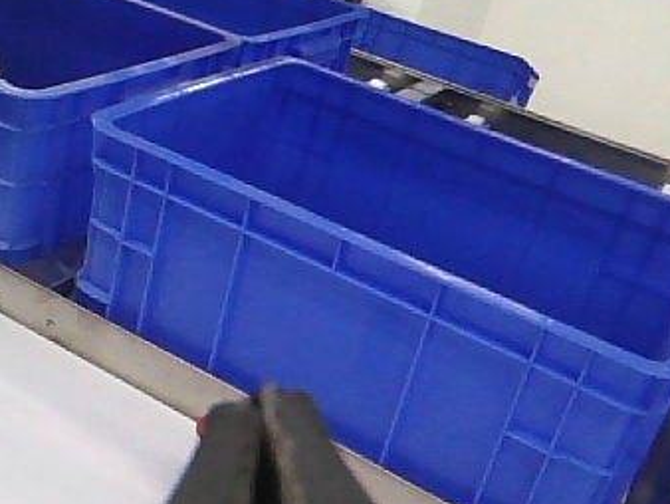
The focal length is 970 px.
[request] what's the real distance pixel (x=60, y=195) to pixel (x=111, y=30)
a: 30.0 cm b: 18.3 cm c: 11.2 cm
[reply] a: 30.0 cm
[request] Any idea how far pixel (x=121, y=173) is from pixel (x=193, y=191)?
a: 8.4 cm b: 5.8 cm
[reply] b: 5.8 cm
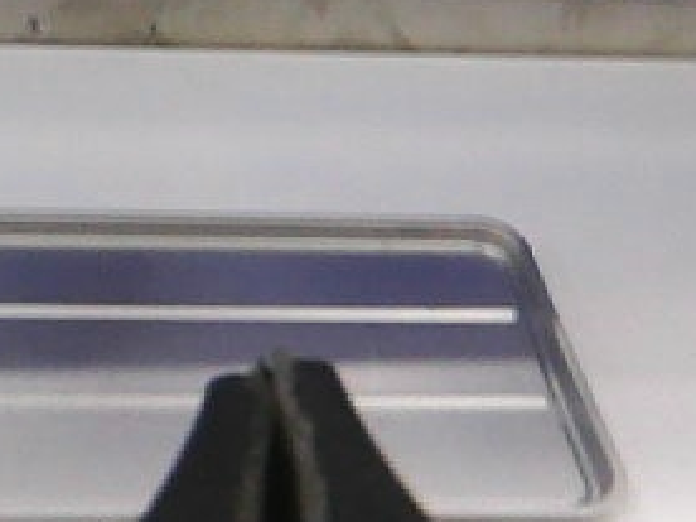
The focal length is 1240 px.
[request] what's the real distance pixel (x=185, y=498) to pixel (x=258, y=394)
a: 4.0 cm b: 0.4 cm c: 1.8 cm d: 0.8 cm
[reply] c: 1.8 cm
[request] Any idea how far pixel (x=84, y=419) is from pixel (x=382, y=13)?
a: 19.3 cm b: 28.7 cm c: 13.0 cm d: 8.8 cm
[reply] b: 28.7 cm
